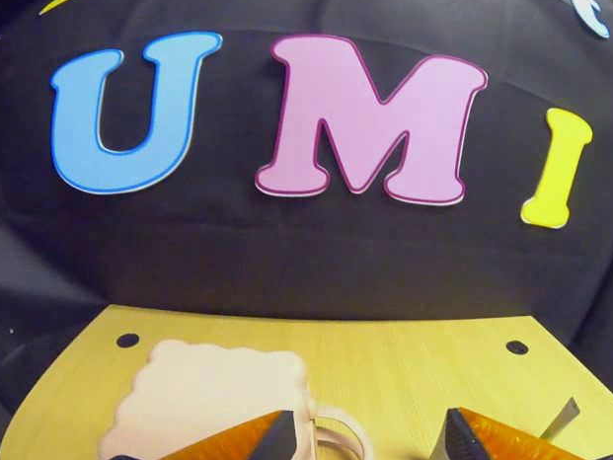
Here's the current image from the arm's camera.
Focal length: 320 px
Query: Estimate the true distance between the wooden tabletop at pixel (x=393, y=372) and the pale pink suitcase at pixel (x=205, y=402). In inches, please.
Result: 14.4 in.
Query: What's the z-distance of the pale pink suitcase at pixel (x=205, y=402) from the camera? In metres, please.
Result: 0.275 m.
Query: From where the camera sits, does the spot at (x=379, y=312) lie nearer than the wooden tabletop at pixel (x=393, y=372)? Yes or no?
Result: No.
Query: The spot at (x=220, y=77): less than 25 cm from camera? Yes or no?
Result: No.
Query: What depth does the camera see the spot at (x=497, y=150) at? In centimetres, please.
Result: 48.3 cm.
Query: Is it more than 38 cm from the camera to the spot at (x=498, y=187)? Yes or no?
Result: Yes.
